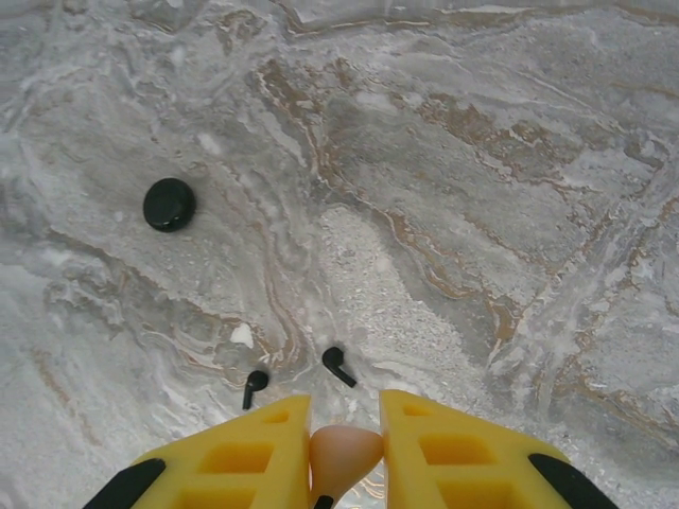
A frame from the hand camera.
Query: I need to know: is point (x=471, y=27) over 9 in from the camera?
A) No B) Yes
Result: B
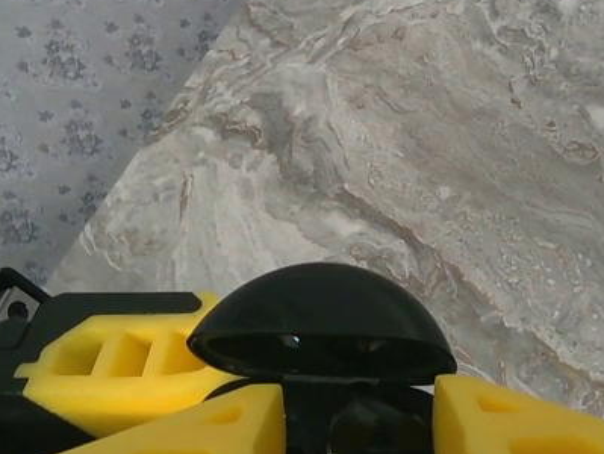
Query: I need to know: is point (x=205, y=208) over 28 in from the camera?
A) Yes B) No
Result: B
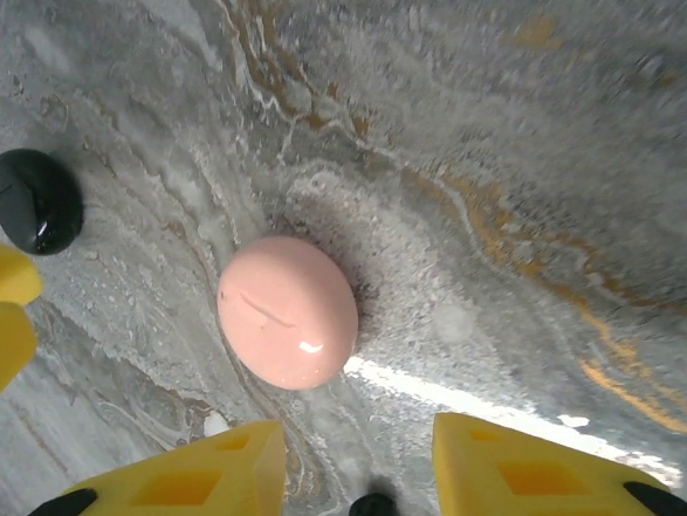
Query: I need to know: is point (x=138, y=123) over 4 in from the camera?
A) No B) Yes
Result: B
